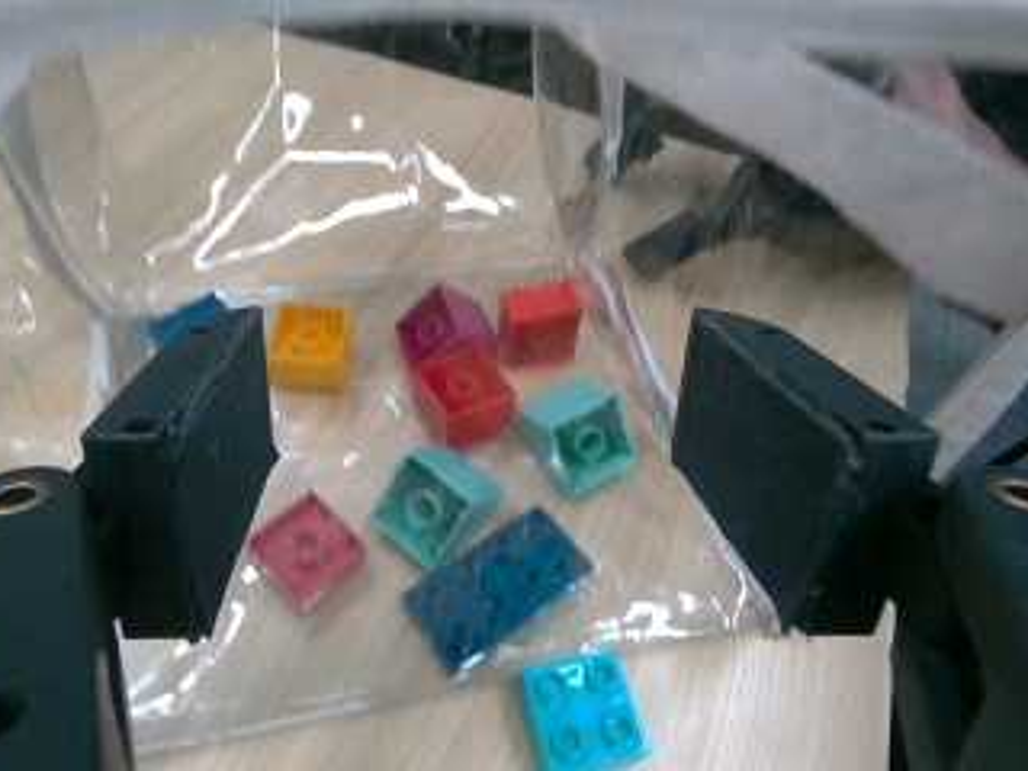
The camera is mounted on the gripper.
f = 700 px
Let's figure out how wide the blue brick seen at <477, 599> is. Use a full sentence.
The physical width of the blue brick seen at <477, 599> comes out to 3.0 cm.

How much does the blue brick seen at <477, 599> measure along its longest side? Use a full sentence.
The estimated length of the blue brick seen at <477, 599> is 6.3 cm.

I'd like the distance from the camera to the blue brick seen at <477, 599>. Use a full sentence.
The blue brick seen at <477, 599> has a depth from the camera of 24.2 cm.

